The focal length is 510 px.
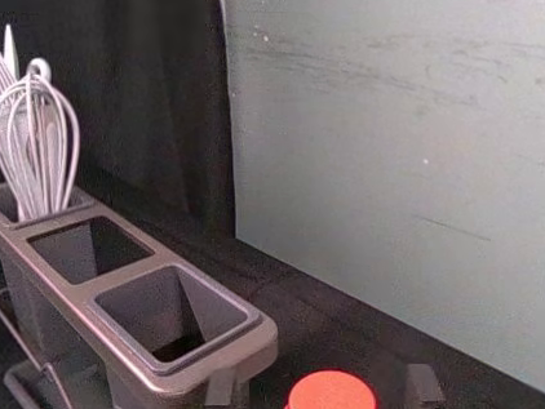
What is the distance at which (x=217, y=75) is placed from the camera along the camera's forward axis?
916mm

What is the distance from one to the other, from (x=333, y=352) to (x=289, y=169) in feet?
1.748

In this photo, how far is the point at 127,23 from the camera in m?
0.870

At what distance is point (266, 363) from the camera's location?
0.694 ft

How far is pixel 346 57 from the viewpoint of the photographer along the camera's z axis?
30.16 inches

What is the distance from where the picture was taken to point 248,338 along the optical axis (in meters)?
0.209

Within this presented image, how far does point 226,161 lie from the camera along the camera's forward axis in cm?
99.6

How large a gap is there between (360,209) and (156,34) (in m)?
0.470

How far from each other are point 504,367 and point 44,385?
648mm

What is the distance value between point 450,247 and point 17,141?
2.033ft

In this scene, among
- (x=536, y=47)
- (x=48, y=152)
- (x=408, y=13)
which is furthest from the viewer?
(x=408, y=13)

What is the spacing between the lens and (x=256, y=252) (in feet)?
1.854

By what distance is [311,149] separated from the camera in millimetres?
873

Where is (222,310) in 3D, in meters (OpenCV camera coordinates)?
(-0.022, 0.048, 0.232)

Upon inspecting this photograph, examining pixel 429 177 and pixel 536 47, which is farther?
pixel 429 177

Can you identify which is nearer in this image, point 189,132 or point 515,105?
point 515,105

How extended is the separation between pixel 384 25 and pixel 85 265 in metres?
0.565

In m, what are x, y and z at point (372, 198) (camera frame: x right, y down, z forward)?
(0.162, -0.011, 0.818)

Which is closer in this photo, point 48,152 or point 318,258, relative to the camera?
point 48,152

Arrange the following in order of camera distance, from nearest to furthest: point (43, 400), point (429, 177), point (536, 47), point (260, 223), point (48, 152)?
point (48, 152), point (43, 400), point (536, 47), point (429, 177), point (260, 223)

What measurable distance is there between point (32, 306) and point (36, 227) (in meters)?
0.062

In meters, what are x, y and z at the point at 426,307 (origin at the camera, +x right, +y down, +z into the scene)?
(0.250, 0.167, 0.816)

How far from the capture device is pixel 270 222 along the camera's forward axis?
1.014m
